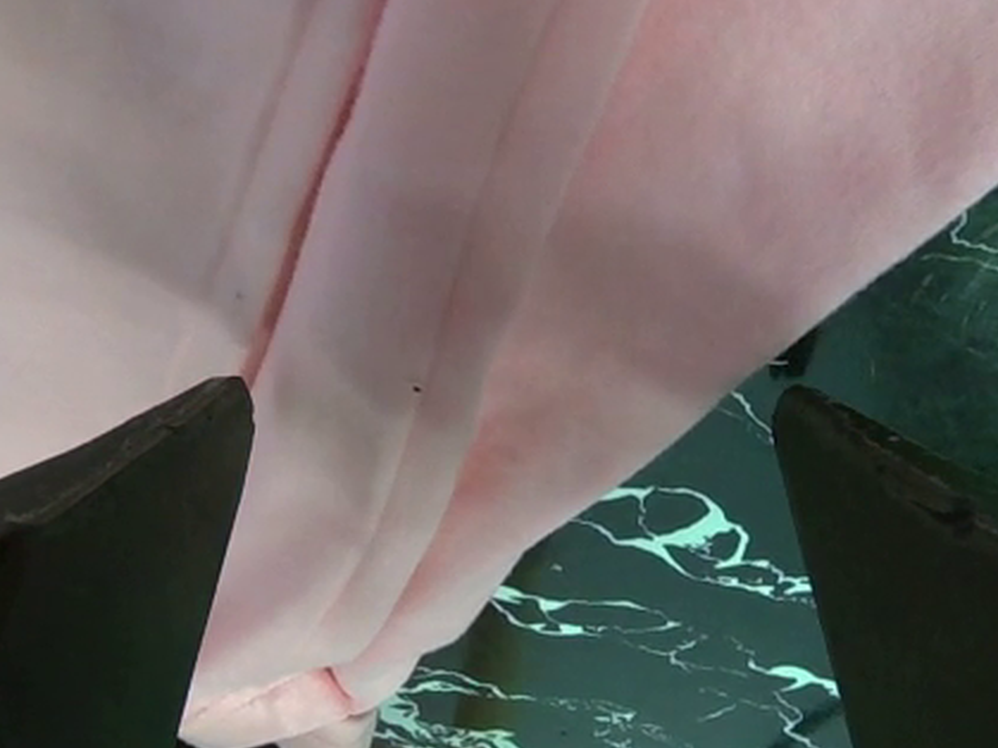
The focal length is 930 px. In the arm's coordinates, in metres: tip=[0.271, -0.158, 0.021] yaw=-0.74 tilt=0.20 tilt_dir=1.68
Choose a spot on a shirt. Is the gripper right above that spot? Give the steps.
Shirt: at (475, 67)
Going straight down, the gripper lands at: (516, 395)
Gap right in the picture ≈ -0.006 m
Gap up in the picture ≈ 0.057 m
Picture right, in the arm's axes = (cos(yaw), sin(yaw)) = (cos(-0.74), sin(-0.74)) = (0.738, -0.674)
Picture up, in the arm's axes = (-sin(yaw), cos(yaw)) = (0.674, 0.738)
Move = gap right × picture right + gap up × picture up = -0.006 × (0.738, -0.674) + 0.057 × (0.674, 0.738) = (0.034, 0.046) m
New position = tip + move = (0.271, -0.158) + (0.034, 0.046) = (0.305, -0.112) m
Distance to move = √(0.034² + 0.046²) = 0.057 m
Lined up (within 0.02 m)? 0.057 ≥ 0.02, so no
